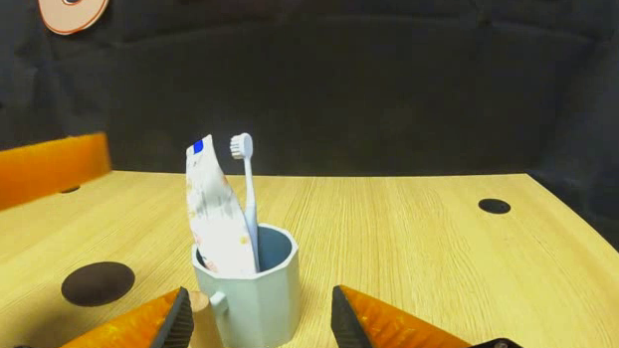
Q1. How much distance lies between the desk located at (411, 258) and the spot at pixel (366, 201), point to point? Answer in m. Just the number.
A1. 0.159

Q2. what depth is the desk located at (411, 258) at
Answer in m. Just the number.
A2. 0.339

Q3. How far off is the spot at pixel (389, 158) from whoever took this picture? Answer in m. Just the number.
A3. 0.547

Q4. From where the camera stands, is the spot at pixel (366, 201) or the spot at pixel (284, 240) closer?
A4. spot at pixel (284, 240)

